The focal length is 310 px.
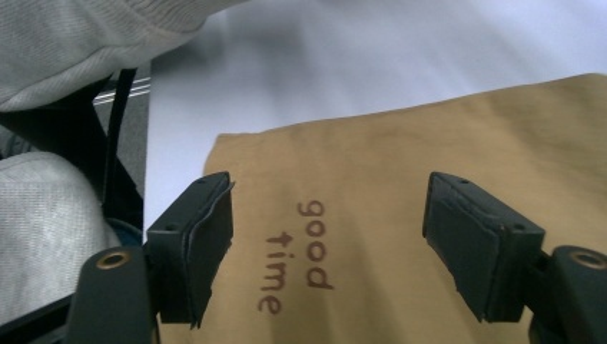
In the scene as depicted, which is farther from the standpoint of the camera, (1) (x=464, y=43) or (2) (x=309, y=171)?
(1) (x=464, y=43)

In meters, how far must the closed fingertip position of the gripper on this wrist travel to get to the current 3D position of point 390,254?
0.051

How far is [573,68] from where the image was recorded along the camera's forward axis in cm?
18.4

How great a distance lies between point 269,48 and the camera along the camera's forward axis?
0.216 meters

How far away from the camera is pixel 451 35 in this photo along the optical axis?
0.681 ft

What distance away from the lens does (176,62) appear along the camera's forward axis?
218mm

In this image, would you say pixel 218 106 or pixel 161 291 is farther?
pixel 218 106

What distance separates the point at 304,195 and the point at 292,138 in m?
0.036

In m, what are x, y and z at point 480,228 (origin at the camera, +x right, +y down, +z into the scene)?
(0.041, 0.013, 0.071)

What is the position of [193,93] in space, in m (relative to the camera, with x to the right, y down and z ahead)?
(-0.070, -0.050, 0.201)

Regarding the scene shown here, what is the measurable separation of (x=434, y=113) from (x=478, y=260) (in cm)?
12.2

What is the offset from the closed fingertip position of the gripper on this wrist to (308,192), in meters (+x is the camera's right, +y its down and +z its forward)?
(-0.006, 0.004, 0.046)

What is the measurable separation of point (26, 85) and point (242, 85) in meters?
0.142

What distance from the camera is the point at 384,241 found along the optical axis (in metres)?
0.142

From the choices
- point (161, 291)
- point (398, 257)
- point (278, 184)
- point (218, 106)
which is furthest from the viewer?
point (218, 106)

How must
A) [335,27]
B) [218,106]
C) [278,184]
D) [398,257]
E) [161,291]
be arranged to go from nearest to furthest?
[161,291] → [398,257] → [278,184] → [218,106] → [335,27]

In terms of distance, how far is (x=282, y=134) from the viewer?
17.8cm

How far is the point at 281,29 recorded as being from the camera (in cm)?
22.5

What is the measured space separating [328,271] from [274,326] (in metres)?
0.032

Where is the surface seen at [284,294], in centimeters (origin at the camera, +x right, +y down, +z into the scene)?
(-0.8, 5.3, 13.5)

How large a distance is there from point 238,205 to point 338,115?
77 mm

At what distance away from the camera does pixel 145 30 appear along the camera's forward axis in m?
0.165

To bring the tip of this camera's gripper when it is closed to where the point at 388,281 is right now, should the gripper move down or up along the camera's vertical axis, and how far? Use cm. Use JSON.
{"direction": "down", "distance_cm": 4.1}

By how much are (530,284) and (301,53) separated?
186mm

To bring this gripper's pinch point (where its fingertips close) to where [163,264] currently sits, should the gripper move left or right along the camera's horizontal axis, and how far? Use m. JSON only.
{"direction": "left", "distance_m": 0.039}

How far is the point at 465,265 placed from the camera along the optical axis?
7.6 cm
